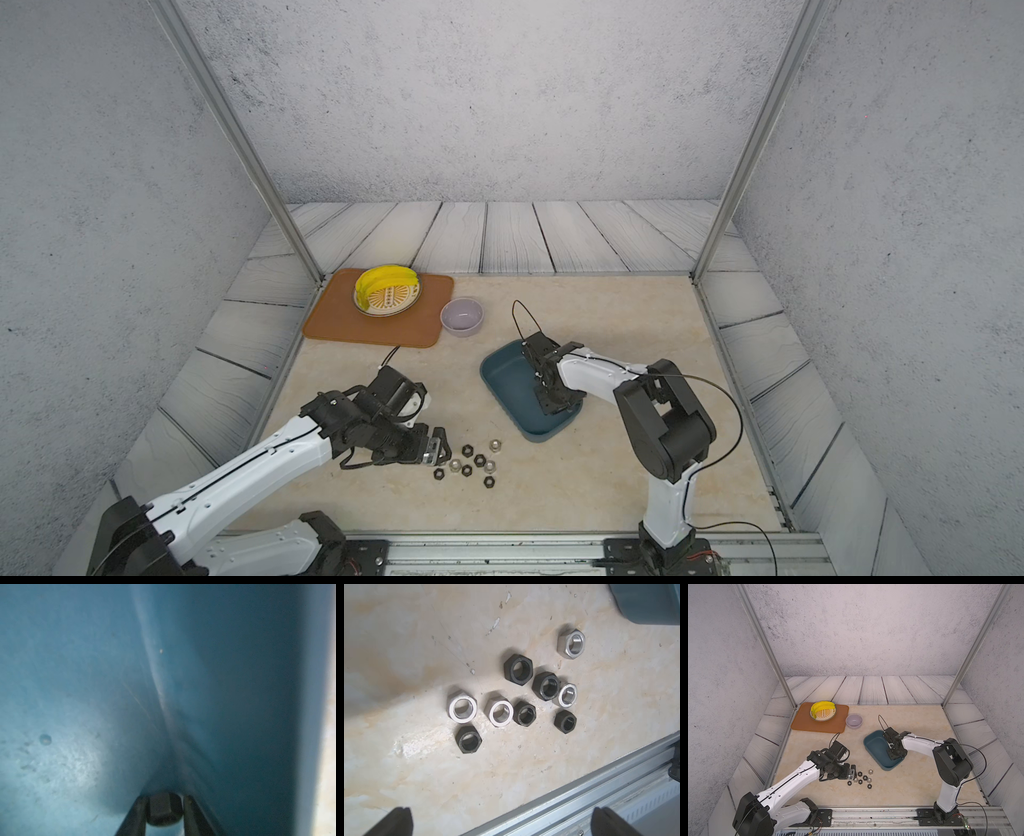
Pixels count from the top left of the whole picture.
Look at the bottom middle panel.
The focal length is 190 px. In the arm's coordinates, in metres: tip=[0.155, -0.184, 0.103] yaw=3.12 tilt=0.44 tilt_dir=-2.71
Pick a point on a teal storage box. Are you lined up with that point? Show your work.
Teal storage box: at (648, 593)
Where the gripper would land: (458, 738)
Offset right in the picture ≈ 0.154 m
Offset up in the picture ≈ 0.110 m
Picture right, in the arm's axes = (cos(yaw), sin(yaw)) = (cos(3.12), sin(3.12)) = (-1.000, 0.022)
Picture up, in the arm's axes = (-sin(yaw), cos(yaw)) = (-0.022, -1.000)
Move = offset right × picture right + offset up × picture up = 0.154 × (-1.000, 0.022) + 0.110 × (-0.022, -1.000) = (-0.156, -0.107) m
New position = tip + move = (0.155, -0.184) + (-0.156, -0.107) = (-0.001, -0.291) m
Distance to move = √((-0.156)² + (-0.107)²) = 0.189 m
Lined up (within 0.02 m)? 0.189 ≥ 0.02, so no
